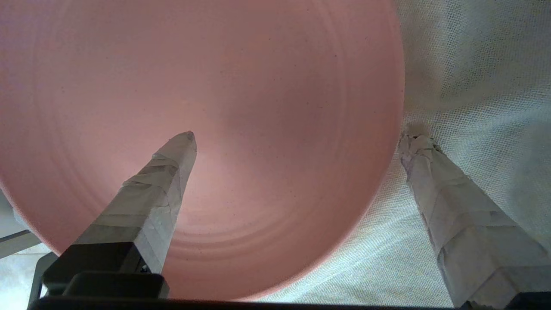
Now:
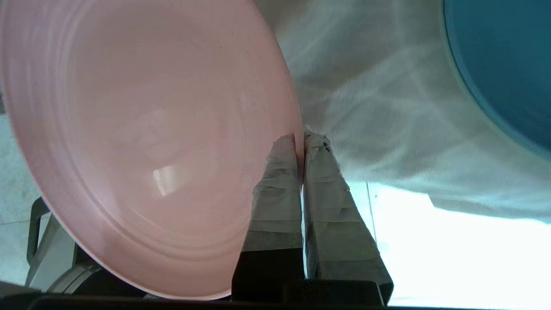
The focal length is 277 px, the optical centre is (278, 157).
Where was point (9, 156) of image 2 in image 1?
hidden
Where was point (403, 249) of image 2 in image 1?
out of view
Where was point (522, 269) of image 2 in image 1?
out of view
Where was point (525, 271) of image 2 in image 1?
out of view
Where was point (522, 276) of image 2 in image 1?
out of view
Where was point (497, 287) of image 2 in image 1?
out of view
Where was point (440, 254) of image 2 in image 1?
out of view
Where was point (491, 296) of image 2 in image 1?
out of view
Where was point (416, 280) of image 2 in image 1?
out of view
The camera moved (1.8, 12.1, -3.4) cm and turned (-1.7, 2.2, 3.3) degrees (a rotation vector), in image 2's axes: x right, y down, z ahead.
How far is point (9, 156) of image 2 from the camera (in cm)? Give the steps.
Same point in image 1: hidden, so can't triangulate
Depth by eye: about 86.0 cm
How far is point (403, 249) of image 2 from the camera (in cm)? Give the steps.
Same point in image 1: out of view, so can't triangulate
Depth by eye: about 63.9 cm
